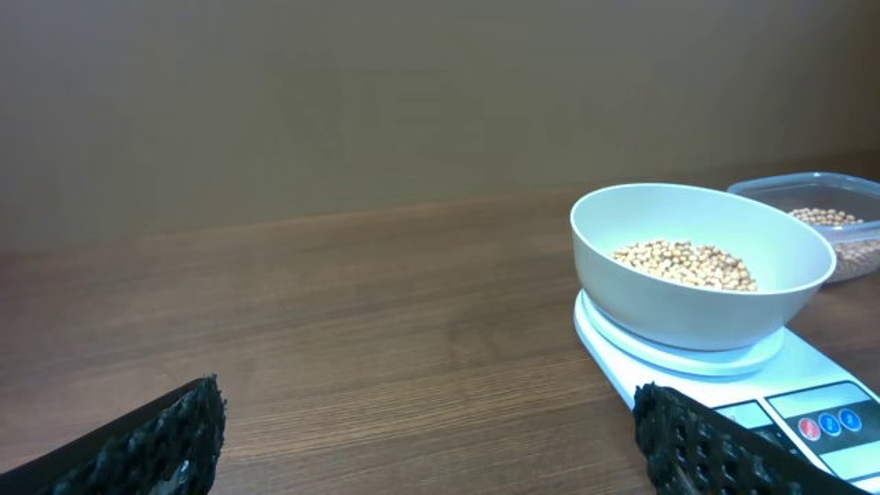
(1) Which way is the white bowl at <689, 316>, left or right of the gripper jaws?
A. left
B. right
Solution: B
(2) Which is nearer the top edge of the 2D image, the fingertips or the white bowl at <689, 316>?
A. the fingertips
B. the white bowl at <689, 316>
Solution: B
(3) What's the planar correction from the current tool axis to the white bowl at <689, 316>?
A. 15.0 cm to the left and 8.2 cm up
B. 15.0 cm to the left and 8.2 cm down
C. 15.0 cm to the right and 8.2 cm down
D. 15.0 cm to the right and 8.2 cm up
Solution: C
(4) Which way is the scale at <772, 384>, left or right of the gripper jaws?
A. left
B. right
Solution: B
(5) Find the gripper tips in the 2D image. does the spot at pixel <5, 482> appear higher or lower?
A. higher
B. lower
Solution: B
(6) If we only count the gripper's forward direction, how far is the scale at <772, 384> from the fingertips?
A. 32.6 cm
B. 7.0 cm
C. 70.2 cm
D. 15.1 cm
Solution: D
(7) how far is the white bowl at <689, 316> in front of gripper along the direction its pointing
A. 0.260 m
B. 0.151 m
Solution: B
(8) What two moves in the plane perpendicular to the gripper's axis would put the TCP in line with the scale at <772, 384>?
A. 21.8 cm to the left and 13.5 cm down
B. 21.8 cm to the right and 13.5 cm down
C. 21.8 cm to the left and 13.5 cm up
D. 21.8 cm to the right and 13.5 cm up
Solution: B
